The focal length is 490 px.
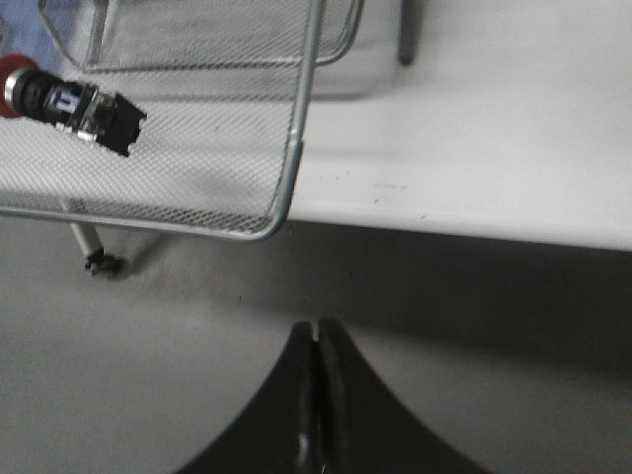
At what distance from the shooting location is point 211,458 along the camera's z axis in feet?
0.206

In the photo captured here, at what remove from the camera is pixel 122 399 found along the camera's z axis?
1.207 m

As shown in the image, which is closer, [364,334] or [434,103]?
[434,103]

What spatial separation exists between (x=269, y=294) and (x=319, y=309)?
0.133 metres

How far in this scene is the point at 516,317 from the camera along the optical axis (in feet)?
3.112

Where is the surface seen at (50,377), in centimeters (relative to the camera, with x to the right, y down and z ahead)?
(-69.0, 40.0, 129.2)

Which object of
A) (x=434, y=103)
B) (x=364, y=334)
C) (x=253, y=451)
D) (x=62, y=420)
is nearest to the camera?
(x=253, y=451)

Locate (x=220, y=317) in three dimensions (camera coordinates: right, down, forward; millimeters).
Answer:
(-223, 222, 1179)

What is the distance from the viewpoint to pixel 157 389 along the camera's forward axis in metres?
1.184

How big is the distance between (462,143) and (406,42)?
0.084 meters

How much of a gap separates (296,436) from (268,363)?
3.556ft

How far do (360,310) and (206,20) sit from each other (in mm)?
766

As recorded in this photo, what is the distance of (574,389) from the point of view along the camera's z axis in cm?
88.8

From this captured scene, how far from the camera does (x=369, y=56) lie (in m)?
0.354

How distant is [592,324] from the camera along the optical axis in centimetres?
90.5

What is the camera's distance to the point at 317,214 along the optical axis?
33.7 centimetres

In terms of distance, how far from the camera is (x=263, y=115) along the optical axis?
1.221ft

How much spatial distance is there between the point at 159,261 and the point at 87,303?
238mm

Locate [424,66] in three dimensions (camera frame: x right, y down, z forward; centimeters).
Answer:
(7.7, -11.0, 33.7)

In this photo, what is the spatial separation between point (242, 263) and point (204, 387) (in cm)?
30.2

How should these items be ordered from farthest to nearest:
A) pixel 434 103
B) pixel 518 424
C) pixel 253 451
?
pixel 518 424
pixel 434 103
pixel 253 451

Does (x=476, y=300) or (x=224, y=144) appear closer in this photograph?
(x=224, y=144)

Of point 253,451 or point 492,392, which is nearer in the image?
point 253,451
